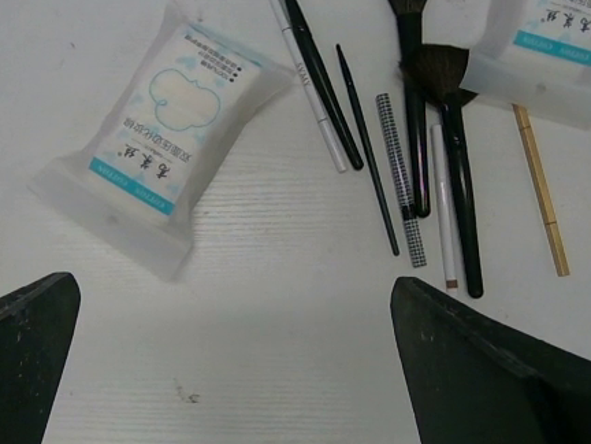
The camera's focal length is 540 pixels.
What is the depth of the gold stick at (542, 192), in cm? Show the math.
Actual span ≈ 12.8 cm
Edge pixels: (520, 107), (564, 275)
Apparent span = √((564 - 520)² + (275 - 107)²) = 174 px
Depth = focal length × actual span / apparent span = 540 × 12.8 / 174 = 39.7 cm
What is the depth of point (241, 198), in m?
0.385
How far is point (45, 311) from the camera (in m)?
0.128
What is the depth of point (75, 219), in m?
0.371
